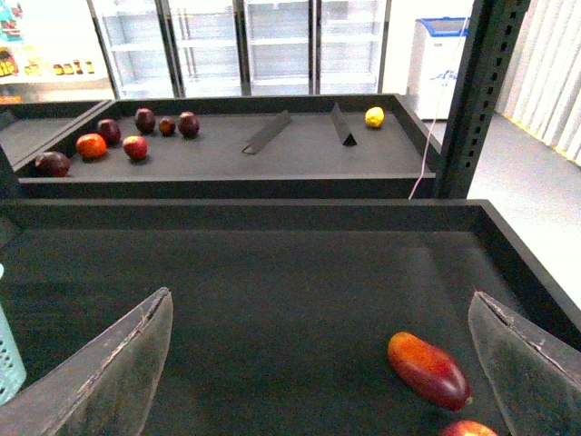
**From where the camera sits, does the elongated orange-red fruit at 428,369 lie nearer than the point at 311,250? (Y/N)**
Y

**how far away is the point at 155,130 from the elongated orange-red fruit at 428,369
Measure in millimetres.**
1271

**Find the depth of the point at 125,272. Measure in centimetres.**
71.6

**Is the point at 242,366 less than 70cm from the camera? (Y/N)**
Y

